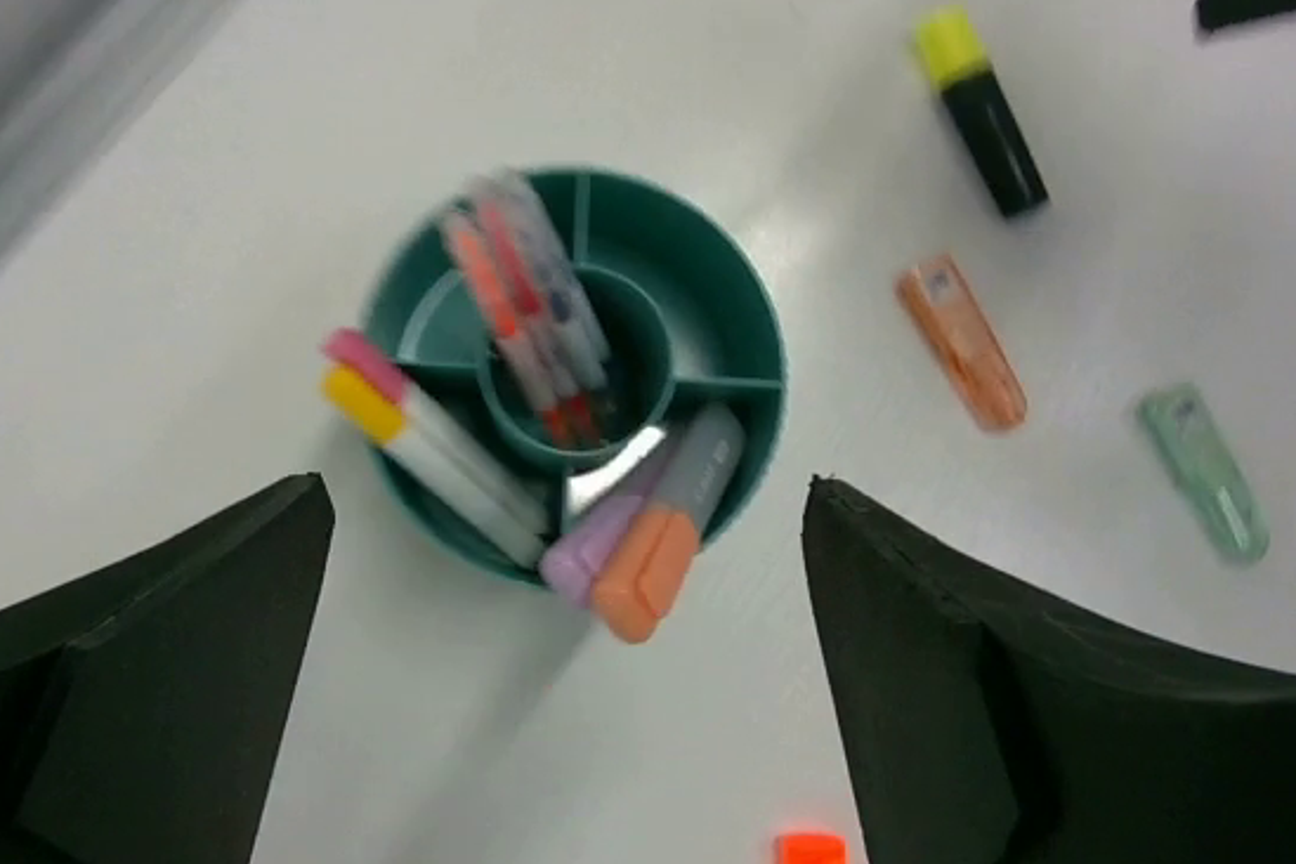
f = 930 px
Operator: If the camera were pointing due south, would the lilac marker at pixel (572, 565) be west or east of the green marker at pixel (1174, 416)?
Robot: East.
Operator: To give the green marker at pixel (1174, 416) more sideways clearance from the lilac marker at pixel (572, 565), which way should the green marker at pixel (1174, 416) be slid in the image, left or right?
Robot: Right.
